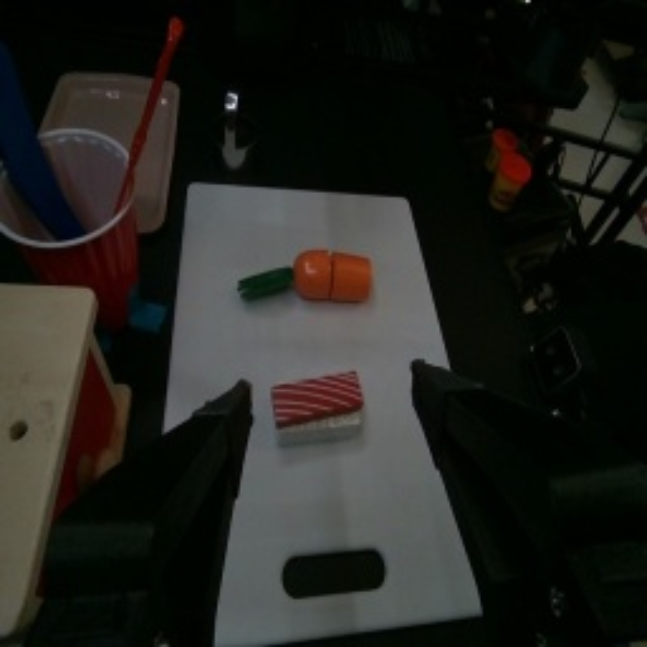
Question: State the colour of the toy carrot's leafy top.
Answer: The toy carrot's leafy top is green.

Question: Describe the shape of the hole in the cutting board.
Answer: a rounded rectangle

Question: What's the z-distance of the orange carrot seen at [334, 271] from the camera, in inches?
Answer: Estimated at 14.4 inches.

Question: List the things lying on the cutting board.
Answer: toy carrot, red-and-white striped block

